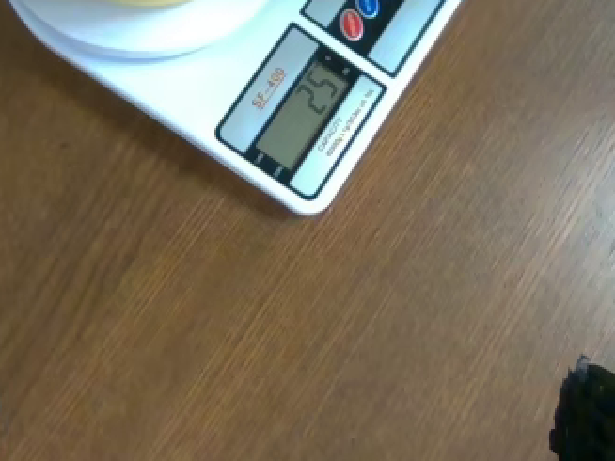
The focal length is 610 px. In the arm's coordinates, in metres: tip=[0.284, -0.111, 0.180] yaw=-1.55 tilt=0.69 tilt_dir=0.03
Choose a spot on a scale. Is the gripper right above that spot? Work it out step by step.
Scale: pixel (269, 68)
Going straight down, the gripper lands at: (283, 347)
Gap right in the picture ≈ -0.007 m
Gap up in the picture ≈ 0.127 m
Picture right, in the arm's axes = (cos(yaw), sin(yaw)) = (cos(-1.55), sin(-1.55)) = (0.021, -1.000)
Picture up, in the arm's axes = (-sin(yaw), cos(yaw)) = (1.000, 0.021)
Move = gap right × picture right + gap up × picture up = -0.007 × (0.021, -1.000) + 0.127 × (1.000, 0.021) = (0.127, 0.010) m
New position = tip + move = (0.284, -0.111) + (0.127, 0.010) = (0.411, -0.101) m
Length of the move = √(0.127² + 0.010²) = 0.127 m
Lined up (within 0.02 m)? 0.127 ≥ 0.02, so no
